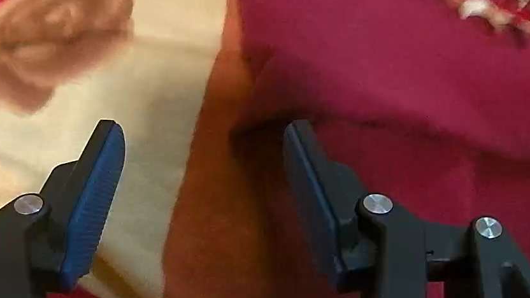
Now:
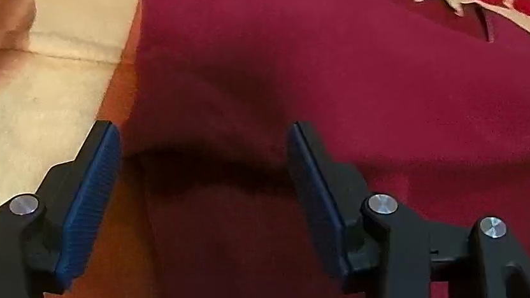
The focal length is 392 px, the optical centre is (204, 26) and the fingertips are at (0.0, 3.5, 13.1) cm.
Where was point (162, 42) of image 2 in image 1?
[254, 39]
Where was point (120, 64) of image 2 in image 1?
[217, 56]
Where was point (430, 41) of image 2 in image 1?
[472, 54]
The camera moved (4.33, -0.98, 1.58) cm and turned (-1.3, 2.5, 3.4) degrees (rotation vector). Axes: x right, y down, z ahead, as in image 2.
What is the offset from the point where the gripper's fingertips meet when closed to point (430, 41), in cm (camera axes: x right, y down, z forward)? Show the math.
Match in image 1: (472, 54)
Lens distortion: too large to triangulate
Estimated depth ≈ 21.6 cm
Right of the camera ≈ 14.2 cm
Down from the camera ≈ 0.9 cm
Offset = (right, down, depth) − fingertips = (14.2, 0.9, 21.6) − (0.0, 3.5, 13.1) = (14.2, -2.6, 8.5) cm
Would the fingertips close on that exact spot? no
